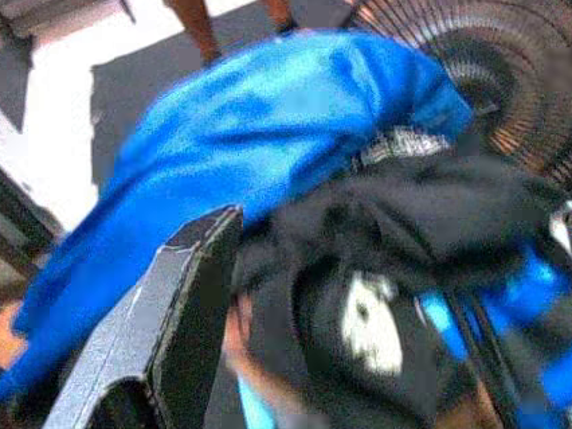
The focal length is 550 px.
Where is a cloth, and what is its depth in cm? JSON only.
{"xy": [255, 129], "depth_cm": 29.0}
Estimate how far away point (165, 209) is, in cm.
28.4
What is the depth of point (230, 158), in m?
0.287
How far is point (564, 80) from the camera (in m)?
0.565
